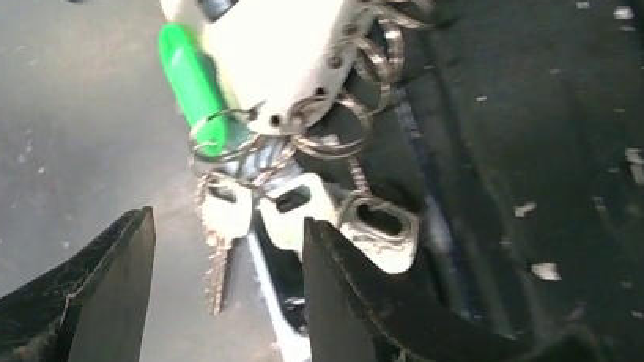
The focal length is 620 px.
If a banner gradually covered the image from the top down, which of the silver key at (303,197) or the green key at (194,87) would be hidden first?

The green key

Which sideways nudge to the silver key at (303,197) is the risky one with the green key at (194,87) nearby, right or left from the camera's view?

Left

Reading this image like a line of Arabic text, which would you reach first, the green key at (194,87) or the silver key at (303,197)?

The silver key

